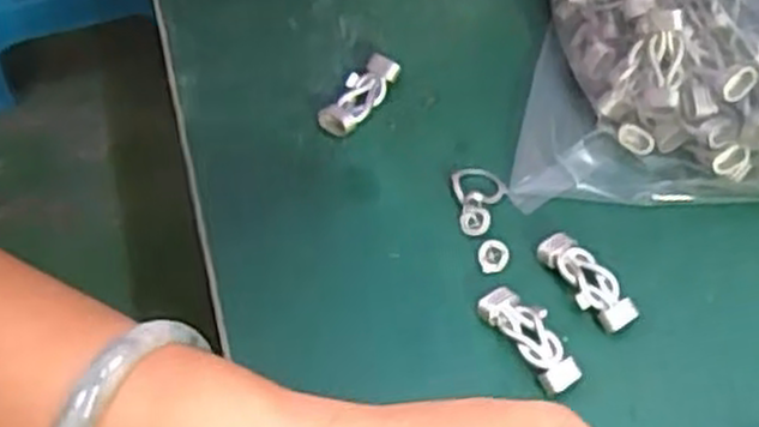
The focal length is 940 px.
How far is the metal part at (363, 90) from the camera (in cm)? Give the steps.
Opposite edges: (390, 58), (329, 134)
True span ~ 4.4 cm
Span in pixels = sqrt((390 - 329)**2 + (134 - 58)**2) = 97 px
Depth = focal length * true span / span in pixels = 940 * 4.4 / 97 = 42.6 cm
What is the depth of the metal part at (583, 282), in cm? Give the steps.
Opposite edges: (548, 236), (627, 327)
True span ~ 4.7 cm
Span in pixels = sqrt((627 - 548)**2 + (327 - 236)**2) = 121 px
Depth = focal length * true span / span in pixels = 940 * 4.7 / 121 = 36.5 cm
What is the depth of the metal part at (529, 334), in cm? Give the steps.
Opposite edges: (492, 290), (575, 384)
True span ~ 4.7 cm
Span in pixels = sqrt((575 - 492)**2 + (384 - 290)**2) = 125 px
Depth = focal length * true span / span in pixels = 940 * 4.7 / 125 = 35.3 cm
